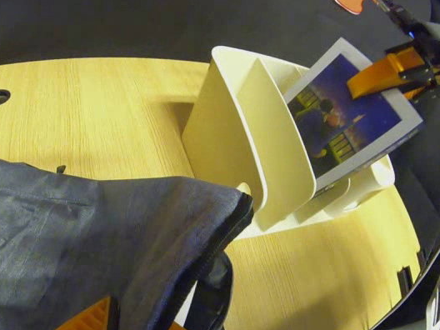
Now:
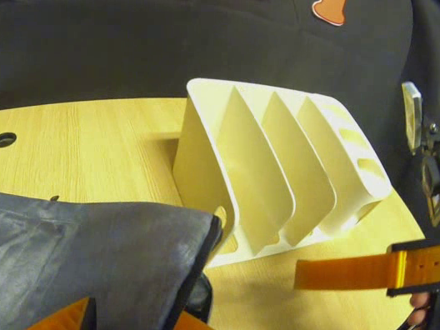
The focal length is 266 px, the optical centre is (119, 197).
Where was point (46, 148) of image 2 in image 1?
[43, 107]
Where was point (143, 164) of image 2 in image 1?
[151, 127]
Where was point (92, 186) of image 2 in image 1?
[97, 150]
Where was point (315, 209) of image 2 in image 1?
[329, 190]
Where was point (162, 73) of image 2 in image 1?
[174, 36]
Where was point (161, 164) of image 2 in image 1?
[169, 128]
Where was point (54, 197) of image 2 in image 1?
[60, 167]
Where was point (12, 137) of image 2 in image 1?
[6, 94]
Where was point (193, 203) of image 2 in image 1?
[207, 173]
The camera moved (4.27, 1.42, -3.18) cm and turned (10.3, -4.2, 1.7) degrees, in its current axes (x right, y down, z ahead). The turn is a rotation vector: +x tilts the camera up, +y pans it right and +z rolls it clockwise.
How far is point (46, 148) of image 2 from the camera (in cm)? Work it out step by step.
Match in image 1: (43, 107)
Lens distortion: too large to triangulate
Depth ≈ 53.5 cm
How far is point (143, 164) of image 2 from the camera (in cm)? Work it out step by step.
Match in image 1: (151, 127)
Lens distortion: too large to triangulate
Depth ≈ 50.7 cm
